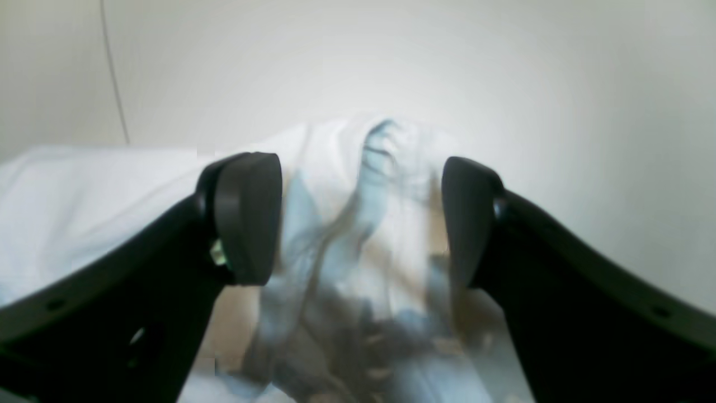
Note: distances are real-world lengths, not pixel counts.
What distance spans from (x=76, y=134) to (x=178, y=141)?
0.261ft

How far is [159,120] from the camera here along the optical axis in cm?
20.0

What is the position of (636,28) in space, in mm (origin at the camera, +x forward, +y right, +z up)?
(160, 148, 92)

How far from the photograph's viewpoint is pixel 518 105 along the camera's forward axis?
0.168 m

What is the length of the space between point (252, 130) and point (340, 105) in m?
0.057

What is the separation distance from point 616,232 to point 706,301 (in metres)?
0.055

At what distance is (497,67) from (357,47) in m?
0.080

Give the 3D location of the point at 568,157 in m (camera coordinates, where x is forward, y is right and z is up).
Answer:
(0.163, 0.112, 0.024)

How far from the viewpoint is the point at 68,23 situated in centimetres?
21.4

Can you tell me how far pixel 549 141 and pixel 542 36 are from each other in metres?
0.059

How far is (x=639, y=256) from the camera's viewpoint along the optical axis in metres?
0.157

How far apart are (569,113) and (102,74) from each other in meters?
0.295

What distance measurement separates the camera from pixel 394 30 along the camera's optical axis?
18.0 cm

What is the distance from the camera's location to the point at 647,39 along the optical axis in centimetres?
16.0

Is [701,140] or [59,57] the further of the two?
[59,57]

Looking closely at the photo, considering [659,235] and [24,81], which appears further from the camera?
[24,81]

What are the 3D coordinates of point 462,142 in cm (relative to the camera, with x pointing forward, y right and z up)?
(17.1, 5.8, 3.3)

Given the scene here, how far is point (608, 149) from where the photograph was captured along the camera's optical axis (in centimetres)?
16.0

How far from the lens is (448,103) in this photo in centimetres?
17.3

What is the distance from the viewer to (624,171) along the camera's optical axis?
15.9 cm
